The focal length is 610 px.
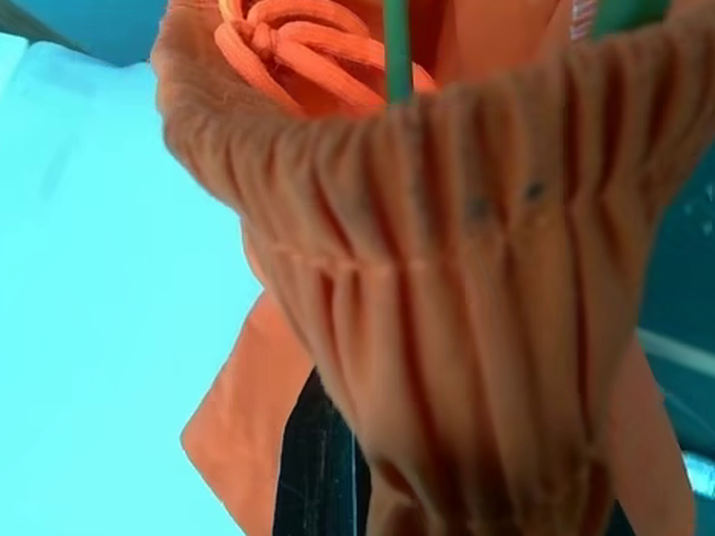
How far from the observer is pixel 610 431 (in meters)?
0.07

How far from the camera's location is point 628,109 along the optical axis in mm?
68

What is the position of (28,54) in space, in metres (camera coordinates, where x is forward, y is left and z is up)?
(0.502, 0.272, 0.177)

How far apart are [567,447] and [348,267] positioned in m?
0.03

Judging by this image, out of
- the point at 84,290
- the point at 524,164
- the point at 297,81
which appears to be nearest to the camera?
the point at 524,164

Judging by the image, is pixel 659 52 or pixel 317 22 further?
pixel 317 22

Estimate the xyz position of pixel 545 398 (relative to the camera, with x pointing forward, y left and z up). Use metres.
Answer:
(0.070, -0.022, -0.015)

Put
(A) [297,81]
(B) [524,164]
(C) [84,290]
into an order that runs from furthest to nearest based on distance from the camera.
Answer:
(C) [84,290] > (A) [297,81] > (B) [524,164]

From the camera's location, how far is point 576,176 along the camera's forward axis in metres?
0.07

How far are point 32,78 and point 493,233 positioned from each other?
20.71 inches

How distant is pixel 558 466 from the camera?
0.07 metres

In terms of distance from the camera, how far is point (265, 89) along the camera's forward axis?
115 mm

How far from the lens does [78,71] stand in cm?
47.1

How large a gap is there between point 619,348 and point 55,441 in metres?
0.39

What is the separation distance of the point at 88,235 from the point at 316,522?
0.40 m

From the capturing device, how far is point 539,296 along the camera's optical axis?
6.9cm

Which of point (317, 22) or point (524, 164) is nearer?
point (524, 164)

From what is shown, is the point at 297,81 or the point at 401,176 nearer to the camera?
the point at 401,176

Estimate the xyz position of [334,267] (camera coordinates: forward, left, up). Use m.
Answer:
(0.074, 0.003, 0.000)

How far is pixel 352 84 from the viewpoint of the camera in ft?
0.39

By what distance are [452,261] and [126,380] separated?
13.65 inches

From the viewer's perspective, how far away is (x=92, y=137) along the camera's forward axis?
17.47 inches

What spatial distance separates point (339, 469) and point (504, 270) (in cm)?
3.0
